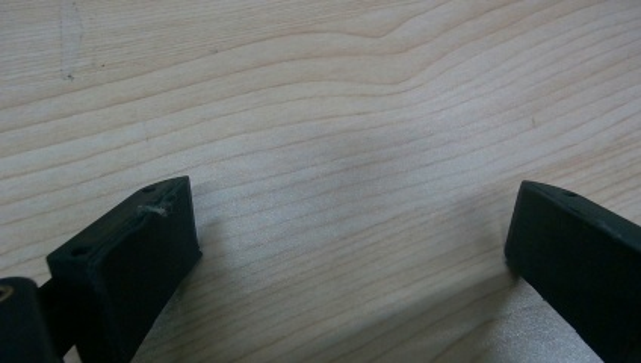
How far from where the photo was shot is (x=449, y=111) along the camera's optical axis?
0.382ft

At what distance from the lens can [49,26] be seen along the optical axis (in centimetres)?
13.1

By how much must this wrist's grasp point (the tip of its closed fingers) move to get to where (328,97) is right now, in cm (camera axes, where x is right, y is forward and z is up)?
(-0.7, 0.6, 3.7)

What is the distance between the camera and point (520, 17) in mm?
137

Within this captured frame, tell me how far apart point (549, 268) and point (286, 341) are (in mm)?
64

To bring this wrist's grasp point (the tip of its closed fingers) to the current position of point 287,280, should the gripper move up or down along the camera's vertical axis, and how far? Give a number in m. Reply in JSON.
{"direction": "down", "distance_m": 0.021}

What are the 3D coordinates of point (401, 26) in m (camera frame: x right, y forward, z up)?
(0.034, 0.134, 0.063)

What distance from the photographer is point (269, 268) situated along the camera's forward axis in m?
0.093

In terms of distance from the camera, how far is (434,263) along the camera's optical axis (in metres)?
0.094

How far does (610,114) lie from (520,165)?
0.043 m

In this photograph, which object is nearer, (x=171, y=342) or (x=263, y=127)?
(x=171, y=342)

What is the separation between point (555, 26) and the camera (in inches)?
5.32

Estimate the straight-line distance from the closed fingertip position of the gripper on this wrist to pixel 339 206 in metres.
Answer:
0.012

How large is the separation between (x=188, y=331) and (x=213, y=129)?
6.3 centimetres

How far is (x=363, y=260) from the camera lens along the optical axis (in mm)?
95

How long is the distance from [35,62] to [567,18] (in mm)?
215

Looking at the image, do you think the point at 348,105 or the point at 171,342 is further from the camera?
the point at 348,105

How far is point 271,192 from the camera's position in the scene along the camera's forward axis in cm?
10.3

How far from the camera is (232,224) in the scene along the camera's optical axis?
3.87 inches

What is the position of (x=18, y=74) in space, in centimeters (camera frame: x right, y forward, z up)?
(-11.2, 12.1, 4.0)

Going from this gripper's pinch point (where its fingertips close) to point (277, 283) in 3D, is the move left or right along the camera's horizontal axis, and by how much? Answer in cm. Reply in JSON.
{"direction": "left", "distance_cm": 2.2}

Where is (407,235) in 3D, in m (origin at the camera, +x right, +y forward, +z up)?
(0.026, 0.098, -0.016)

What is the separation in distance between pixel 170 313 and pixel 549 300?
9.2cm

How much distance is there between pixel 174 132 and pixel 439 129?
0.091 meters

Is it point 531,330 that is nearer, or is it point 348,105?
point 531,330
